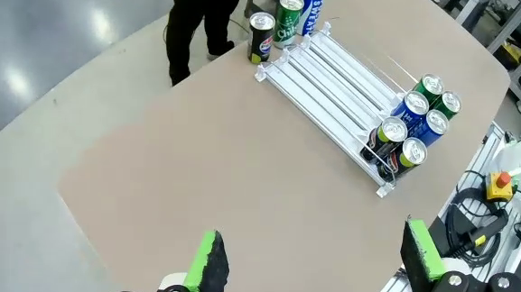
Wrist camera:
Edge to edge, how wide is the black aluminium Pepsi can at x=262, y=22? Approx. 0.048 metres.
In terms of depth, which comes first from the camera: the can rack at x=318, y=75 or the black aluminium Pepsi can at x=262, y=22? The black aluminium Pepsi can.
